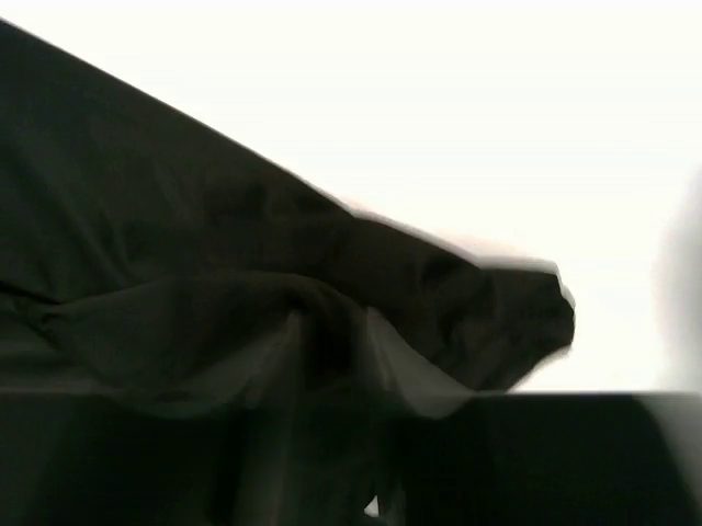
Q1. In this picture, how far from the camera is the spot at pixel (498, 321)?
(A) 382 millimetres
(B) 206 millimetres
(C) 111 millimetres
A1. B

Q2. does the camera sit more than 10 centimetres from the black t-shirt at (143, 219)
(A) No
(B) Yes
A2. B

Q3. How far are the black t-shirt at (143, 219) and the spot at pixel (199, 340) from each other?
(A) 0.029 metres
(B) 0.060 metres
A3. B

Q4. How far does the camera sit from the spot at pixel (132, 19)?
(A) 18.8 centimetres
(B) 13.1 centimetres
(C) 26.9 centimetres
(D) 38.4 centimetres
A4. A

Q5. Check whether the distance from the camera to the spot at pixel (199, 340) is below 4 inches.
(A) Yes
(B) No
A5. B

